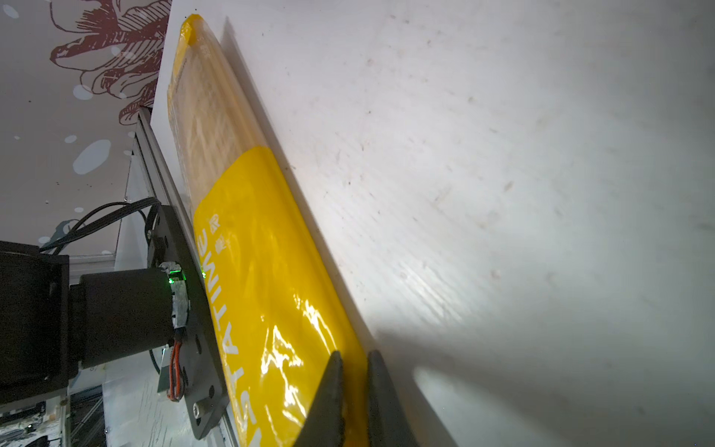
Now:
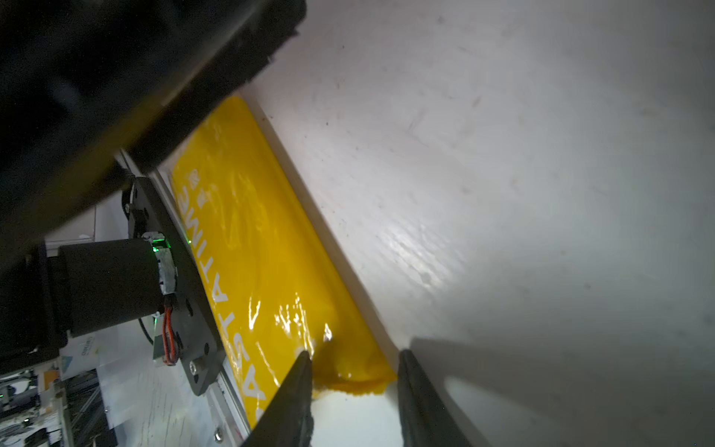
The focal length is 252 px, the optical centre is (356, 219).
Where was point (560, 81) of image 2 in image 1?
[603, 179]
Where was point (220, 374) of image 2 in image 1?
[223, 419]
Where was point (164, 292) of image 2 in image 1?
[176, 325]
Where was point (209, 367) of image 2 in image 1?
[213, 410]
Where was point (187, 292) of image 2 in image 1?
[197, 328]
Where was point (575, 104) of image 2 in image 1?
[621, 205]
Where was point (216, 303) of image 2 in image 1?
[226, 354]
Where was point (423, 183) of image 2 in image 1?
[449, 260]
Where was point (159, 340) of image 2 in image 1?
[165, 371]
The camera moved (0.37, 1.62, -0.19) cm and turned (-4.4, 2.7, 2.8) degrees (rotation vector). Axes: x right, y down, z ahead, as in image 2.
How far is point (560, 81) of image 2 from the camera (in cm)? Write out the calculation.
Match in image 1: (603, 179)
Lens distortion: small, but non-square pixels can throw off triangulation
Estimated depth ≈ 6.3 cm
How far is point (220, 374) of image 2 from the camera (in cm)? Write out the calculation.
Match in image 1: (223, 419)
Lens distortion: small, but non-square pixels can throw off triangulation
Estimated depth ≈ 18.8 cm
